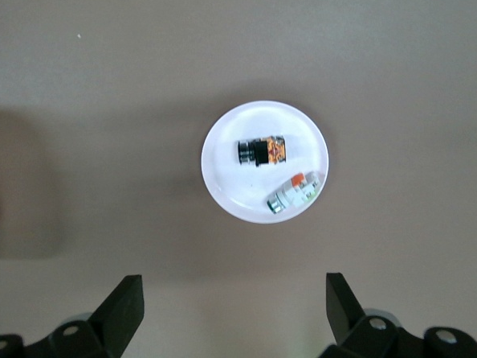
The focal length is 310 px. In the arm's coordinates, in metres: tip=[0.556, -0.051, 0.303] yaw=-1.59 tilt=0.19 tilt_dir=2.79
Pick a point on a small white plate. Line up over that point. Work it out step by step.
Small white plate: at (229, 191)
Where the gripper would land: (257, 150)
Offset right in the image ≈ -0.045 m
Offset up in the image ≈ -0.072 m
Image right, in the arm's axes = (cos(yaw), sin(yaw)) = (cos(-1.59), sin(-1.59)) = (-0.019, -1.000)
Image up, in the arm's axes = (-sin(yaw), cos(yaw)) = (1.000, -0.019)
Move = offset right × image right + offset up × image up = -0.045 × (-0.019, -1.000) + (-0.072) × (1.000, -0.019) = (-0.071, 0.046) m
Goal = tip + move = (0.556, -0.051) + (-0.071, 0.046) = (0.485, -0.005) m
Length of the move = √((-0.071)² + 0.046²) = 0.085 m
Lined up before the move (within 0.02 m)? 0.085 ≥ 0.02, so no
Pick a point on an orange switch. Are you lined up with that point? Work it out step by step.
Orange switch: at (264, 153)
Where the gripper would land: (257, 150)
Offset right in the image ≈ 0.010 m
Offset up in the image ≈ -0.004 m
Image right, in the arm's axes = (cos(yaw), sin(yaw)) = (cos(-1.59), sin(-1.59)) = (-0.019, -1.000)
Image up, in the arm's axes = (-sin(yaw), cos(yaw)) = (1.000, -0.019)
Move = offset right × image right + offset up × image up = 0.010 × (-0.019, -1.000) + (-0.004) × (1.000, -0.019) = (-0.004, -0.010) m
Goal = tip + move = (0.556, -0.051) + (-0.004, -0.010) = (0.552, -0.061) m
Length of the move = √((-0.004)² + (-0.010)²) = 0.011 m
Lined up (within 0.02 m)? 0.011 < 0.02, so yes
